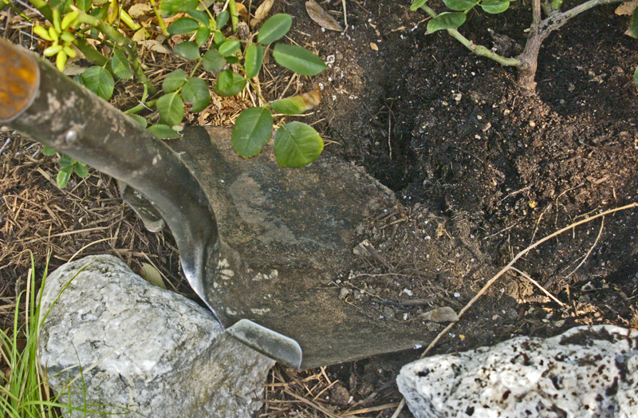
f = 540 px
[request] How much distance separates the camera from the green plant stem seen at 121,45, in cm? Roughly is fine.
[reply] 48 cm
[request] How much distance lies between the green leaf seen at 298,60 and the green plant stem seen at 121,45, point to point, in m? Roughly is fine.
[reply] 0.17 m
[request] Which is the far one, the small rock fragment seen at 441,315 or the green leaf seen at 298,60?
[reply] the small rock fragment
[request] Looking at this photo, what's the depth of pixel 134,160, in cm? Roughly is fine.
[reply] 41 cm
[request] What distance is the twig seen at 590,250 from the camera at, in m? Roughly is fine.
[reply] 0.49 m
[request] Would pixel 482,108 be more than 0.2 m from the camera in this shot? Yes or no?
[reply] yes
